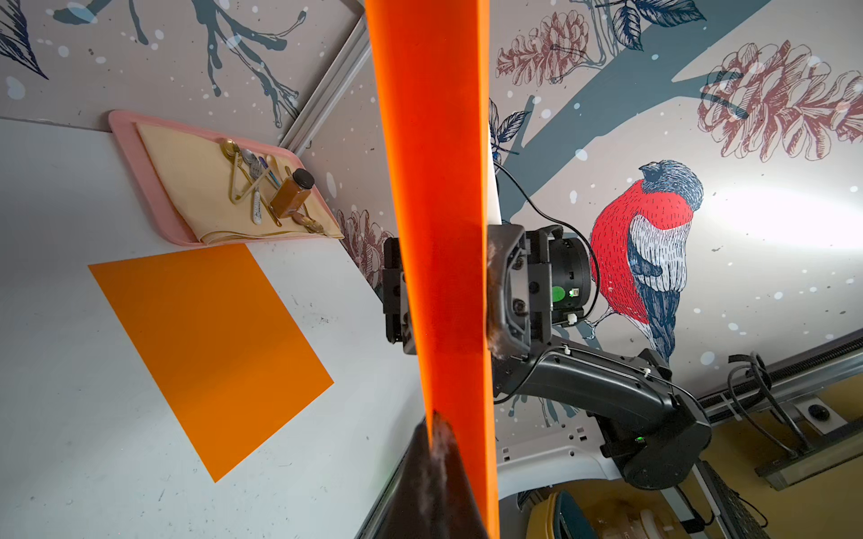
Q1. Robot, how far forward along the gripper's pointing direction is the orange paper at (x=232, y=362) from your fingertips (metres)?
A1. Approx. 0.265 metres.

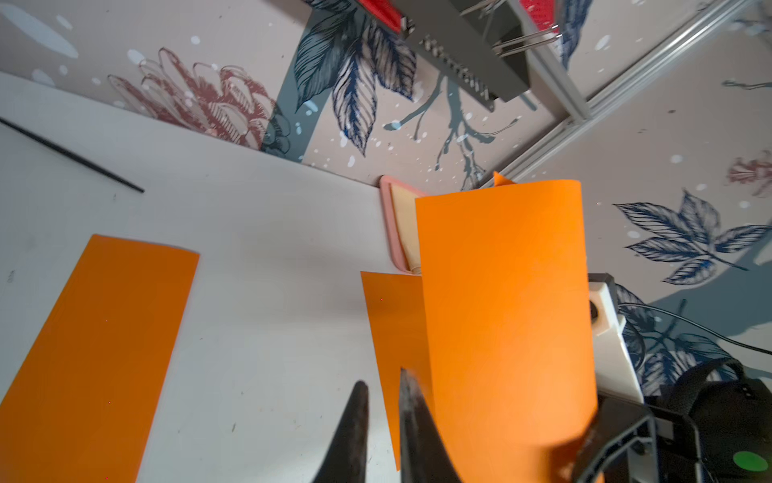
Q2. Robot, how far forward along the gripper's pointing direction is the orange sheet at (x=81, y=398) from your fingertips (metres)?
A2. Approx. 0.096 metres.

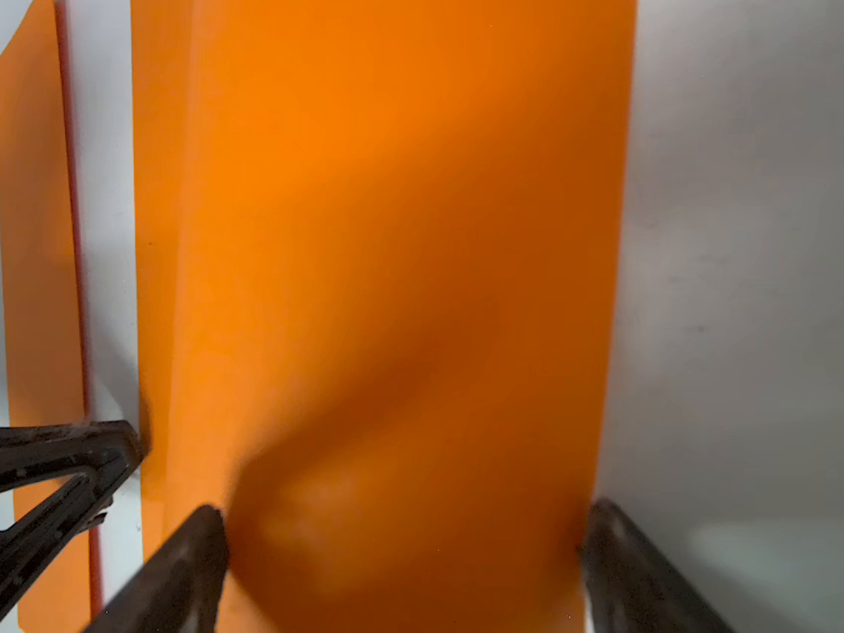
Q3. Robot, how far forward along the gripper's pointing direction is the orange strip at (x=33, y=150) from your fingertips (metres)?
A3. Approx. 0.186 metres.

